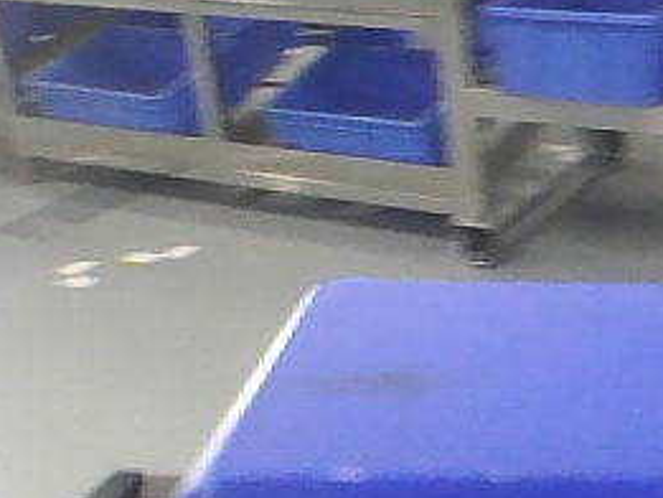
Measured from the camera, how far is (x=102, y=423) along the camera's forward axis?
2.170m

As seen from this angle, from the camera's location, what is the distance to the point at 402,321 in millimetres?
109

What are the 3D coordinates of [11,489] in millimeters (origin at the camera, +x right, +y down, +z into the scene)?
(-493, 376, 2014)

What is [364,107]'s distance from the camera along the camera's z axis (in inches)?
116.06

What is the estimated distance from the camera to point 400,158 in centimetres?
266.7

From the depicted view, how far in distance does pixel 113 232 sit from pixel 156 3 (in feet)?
1.741

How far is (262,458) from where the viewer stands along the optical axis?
85 mm

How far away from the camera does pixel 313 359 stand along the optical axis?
10.0 centimetres

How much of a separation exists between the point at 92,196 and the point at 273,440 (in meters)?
3.186

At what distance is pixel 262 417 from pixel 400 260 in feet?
8.411

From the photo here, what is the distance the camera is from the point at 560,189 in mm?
2895

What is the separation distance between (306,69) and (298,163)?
24.0 centimetres

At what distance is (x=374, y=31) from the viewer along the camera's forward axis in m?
2.912

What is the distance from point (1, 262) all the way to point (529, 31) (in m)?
1.304

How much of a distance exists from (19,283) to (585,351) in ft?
8.986

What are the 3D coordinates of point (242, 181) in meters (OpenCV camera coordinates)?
(-0.200, -0.154, 2.922)

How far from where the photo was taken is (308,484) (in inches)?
3.21

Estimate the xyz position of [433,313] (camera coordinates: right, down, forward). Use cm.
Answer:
(0.9, 0.6, 11.0)
